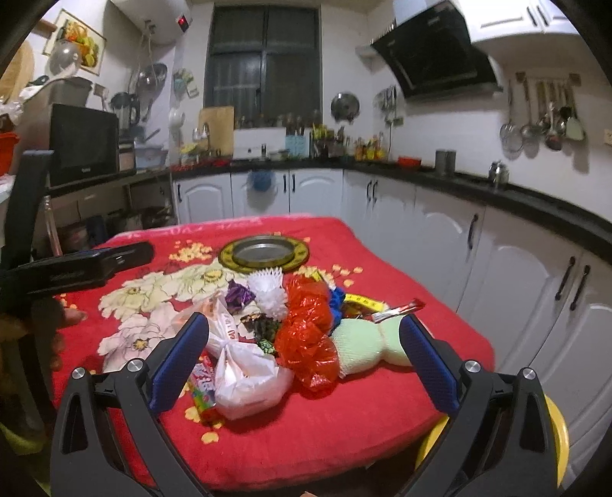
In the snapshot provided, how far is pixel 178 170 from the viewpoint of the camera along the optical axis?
1404mm

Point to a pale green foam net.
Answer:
(363, 344)

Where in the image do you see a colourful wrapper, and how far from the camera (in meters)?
(203,386), 0.182 meters

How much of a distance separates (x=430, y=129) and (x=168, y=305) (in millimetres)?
1838

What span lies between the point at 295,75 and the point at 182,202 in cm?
164.3

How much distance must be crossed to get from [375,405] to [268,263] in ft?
1.058

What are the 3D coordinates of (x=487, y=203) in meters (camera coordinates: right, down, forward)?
(0.602, -0.158, 0.589)

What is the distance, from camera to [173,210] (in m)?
1.453

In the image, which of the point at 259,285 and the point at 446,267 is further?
the point at 446,267

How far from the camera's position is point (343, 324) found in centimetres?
27.6

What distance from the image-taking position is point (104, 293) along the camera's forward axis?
1.100 feet

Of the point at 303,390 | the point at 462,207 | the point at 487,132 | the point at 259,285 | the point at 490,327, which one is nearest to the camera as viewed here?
the point at 303,390

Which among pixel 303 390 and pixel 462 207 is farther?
pixel 462 207

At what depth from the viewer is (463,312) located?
0.729m

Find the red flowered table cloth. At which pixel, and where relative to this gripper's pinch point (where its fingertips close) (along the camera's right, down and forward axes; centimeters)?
(344,440), offset (3.6, 13.8, 3.2)

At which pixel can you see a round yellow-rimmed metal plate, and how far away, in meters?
(264, 252), 0.528 meters

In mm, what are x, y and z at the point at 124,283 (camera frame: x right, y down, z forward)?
(-370, 66, 375)

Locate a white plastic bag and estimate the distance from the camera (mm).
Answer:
(245, 367), 192 mm

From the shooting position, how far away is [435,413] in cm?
18.1

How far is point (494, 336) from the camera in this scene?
56.9cm

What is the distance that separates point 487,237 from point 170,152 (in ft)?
7.018

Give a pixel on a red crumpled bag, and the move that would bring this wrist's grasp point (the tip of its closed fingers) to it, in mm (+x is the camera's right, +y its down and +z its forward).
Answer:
(306, 333), offset (1, 41, 83)

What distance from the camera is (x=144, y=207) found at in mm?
1415
